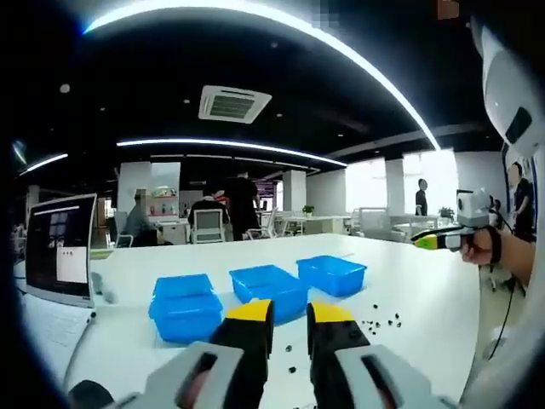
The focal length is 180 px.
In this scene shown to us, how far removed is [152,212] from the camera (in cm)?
304.8

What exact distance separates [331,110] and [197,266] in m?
3.001

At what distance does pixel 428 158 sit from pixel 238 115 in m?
4.533

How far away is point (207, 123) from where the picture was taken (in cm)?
266.1

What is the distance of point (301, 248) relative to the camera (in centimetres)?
92.2

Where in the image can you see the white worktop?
(426, 324)

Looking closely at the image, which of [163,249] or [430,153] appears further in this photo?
[430,153]

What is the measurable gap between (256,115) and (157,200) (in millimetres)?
2692

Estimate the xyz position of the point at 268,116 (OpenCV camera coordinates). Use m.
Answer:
(-0.282, -1.808, 2.703)

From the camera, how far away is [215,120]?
8.643 ft

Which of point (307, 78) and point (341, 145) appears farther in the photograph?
point (341, 145)

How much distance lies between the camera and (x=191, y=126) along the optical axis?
2654 millimetres

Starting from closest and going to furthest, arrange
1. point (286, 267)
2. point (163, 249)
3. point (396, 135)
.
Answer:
point (286, 267)
point (163, 249)
point (396, 135)

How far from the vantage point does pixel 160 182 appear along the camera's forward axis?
10.487 ft

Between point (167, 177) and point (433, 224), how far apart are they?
482.0 centimetres

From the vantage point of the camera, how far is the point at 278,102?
2.301 meters

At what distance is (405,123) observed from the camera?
2.604m

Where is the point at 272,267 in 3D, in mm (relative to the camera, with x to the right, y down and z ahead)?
(-34, 121, 462)
